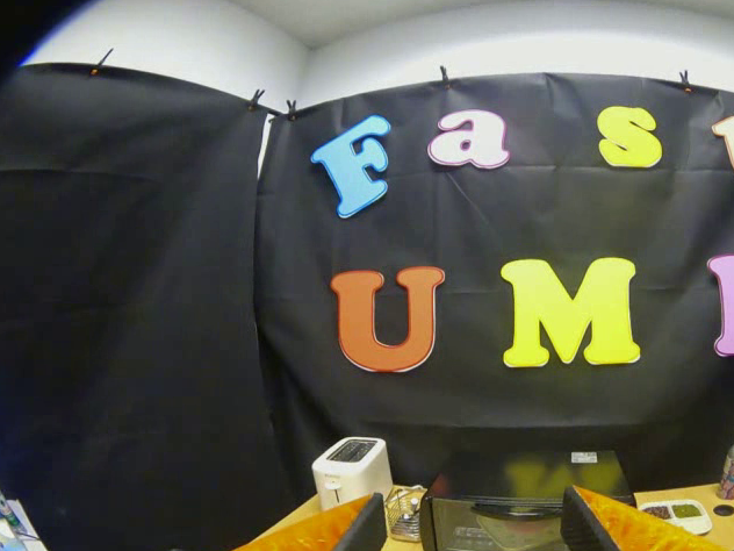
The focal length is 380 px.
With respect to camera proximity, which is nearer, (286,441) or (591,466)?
(591,466)

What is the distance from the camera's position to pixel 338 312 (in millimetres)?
994

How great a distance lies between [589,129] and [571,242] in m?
0.391

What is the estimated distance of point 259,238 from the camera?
106.9 centimetres

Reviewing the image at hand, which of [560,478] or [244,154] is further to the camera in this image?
[244,154]

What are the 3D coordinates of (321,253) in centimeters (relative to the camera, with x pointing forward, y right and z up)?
(105.5, -13.2, 7.1)

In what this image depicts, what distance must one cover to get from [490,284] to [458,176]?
0.349m

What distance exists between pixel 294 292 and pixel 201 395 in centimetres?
40.1

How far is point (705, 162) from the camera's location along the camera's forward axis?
0.649 meters

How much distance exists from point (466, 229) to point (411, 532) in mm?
800

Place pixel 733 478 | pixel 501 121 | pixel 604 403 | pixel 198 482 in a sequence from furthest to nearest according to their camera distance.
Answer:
pixel 501 121
pixel 198 482
pixel 604 403
pixel 733 478

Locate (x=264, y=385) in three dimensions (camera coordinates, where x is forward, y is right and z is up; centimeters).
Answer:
(99.7, -30.9, -33.4)

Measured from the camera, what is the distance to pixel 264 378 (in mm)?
1002

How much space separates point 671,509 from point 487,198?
36.90 inches

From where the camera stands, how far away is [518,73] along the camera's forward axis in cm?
92.6

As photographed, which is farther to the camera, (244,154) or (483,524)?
(244,154)

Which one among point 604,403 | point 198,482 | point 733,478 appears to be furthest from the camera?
point 198,482

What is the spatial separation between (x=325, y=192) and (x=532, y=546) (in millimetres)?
1103

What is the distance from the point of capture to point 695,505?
0.362 metres

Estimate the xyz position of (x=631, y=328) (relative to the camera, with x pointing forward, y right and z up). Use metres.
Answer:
(0.683, 0.598, -0.120)

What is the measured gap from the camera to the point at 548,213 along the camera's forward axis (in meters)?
0.840

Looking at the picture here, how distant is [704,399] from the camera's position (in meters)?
0.544

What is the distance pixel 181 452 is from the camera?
745mm
